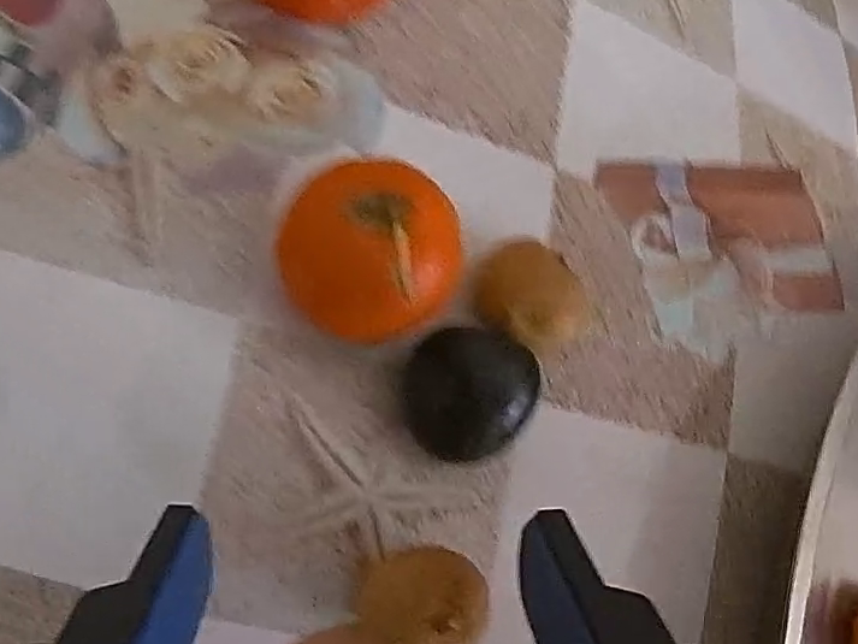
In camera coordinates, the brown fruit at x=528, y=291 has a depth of 0.15 m.
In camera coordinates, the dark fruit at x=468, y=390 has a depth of 0.14 m.
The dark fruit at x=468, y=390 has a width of 0.03 m.
